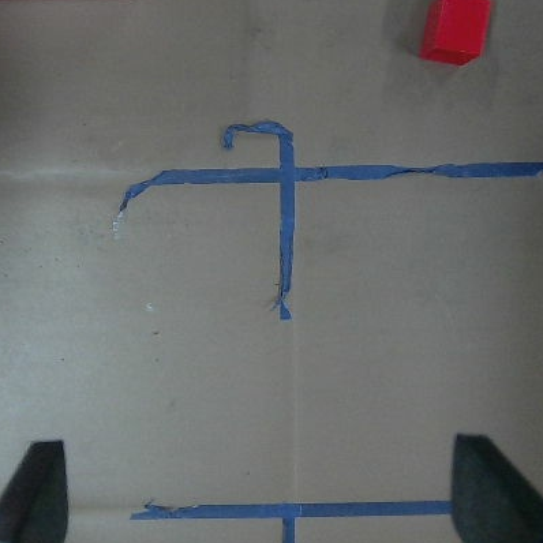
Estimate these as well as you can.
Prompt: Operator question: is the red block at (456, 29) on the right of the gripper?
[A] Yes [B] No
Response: [A] Yes

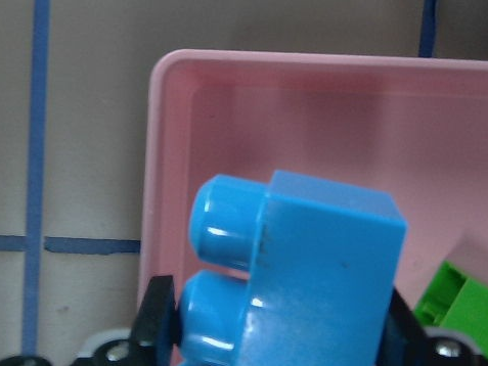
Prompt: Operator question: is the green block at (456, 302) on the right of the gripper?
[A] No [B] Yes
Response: [B] Yes

